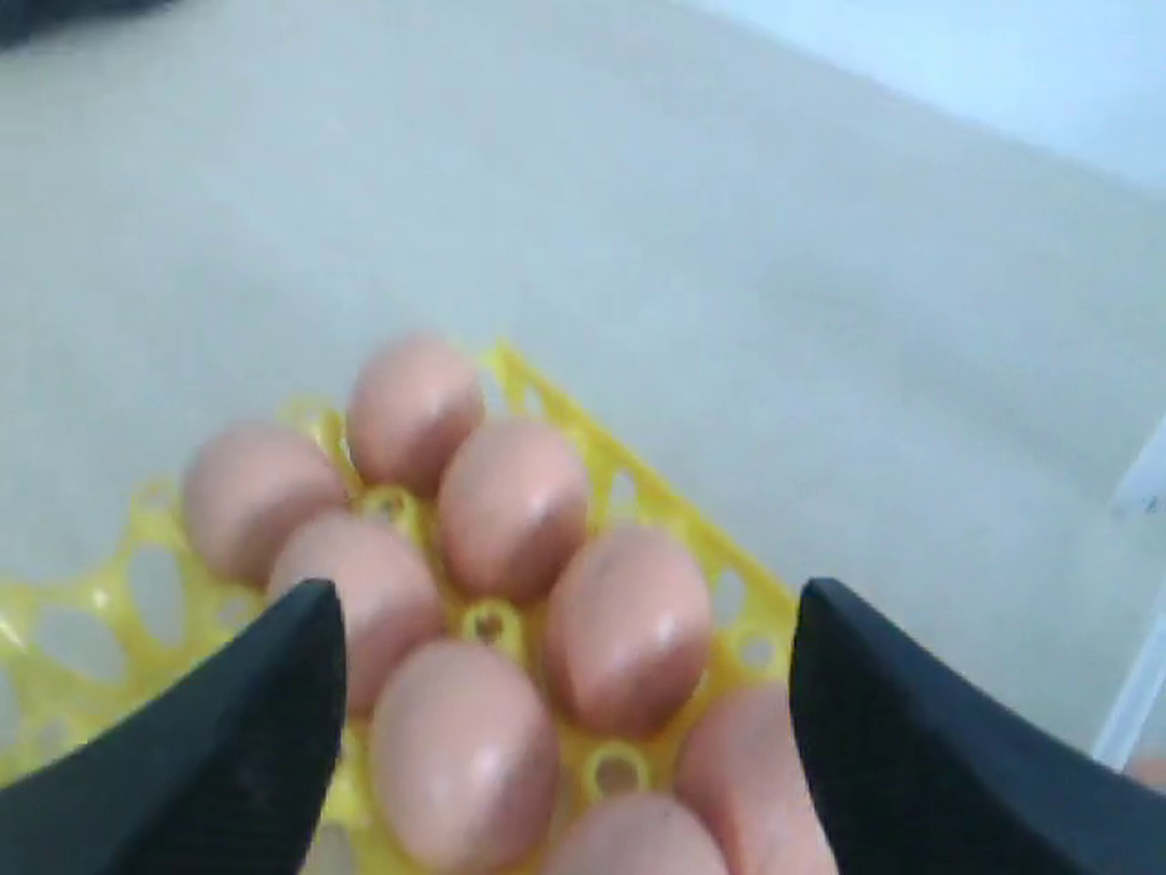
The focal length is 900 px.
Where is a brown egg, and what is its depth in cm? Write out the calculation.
Pixel: (629, 609)
Edges: (622, 733), (635, 526)
Size in the image = √((635 − 622)² + (733 − 526)²) = 207 px
Actual size ≈ 5.0 cm
Distance = focal length × actual size / size in the image = 900 × 5.0 / 207 = 21.7 cm
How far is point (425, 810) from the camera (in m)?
0.190
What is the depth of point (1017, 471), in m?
0.337
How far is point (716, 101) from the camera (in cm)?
52.7
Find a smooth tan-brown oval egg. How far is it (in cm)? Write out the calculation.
Pixel: (261, 478)
Edges: (195, 551), (310, 439)
Size in the image = √((310 − 195)² + (551 − 439)²) = 161 px
Actual size ≈ 4.2 cm
Distance = focal length × actual size / size in the image = 900 × 4.2 / 161 = 23.5 cm
